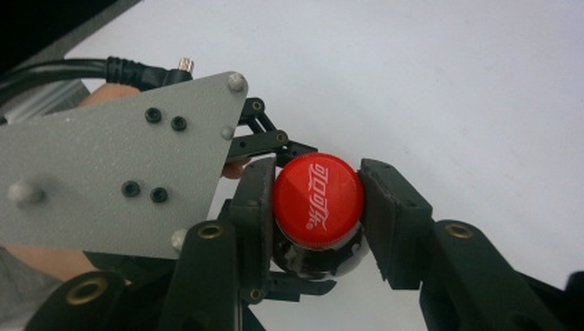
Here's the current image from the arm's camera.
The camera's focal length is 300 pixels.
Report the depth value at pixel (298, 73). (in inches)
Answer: Around 13.5 in.
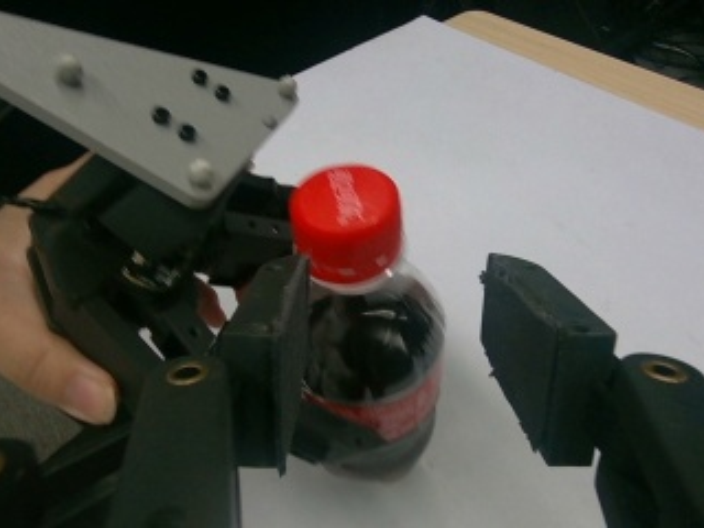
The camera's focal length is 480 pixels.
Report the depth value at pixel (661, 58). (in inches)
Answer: Around 54.8 in.
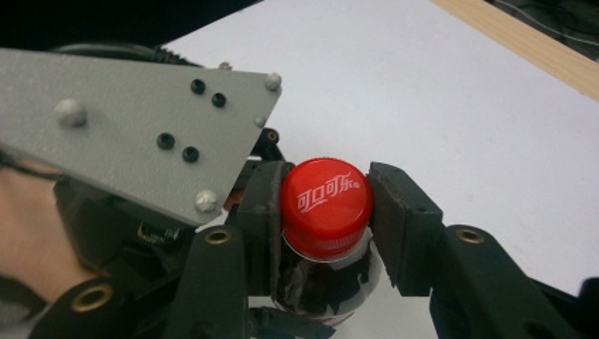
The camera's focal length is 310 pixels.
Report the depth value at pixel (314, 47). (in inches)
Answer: Around 16.4 in.
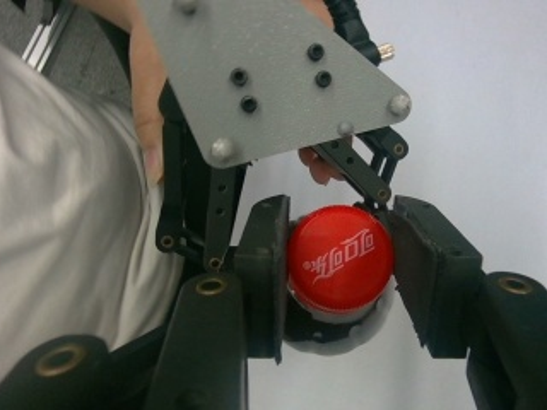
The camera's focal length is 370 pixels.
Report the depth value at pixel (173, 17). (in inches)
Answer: Around 4.4 in.
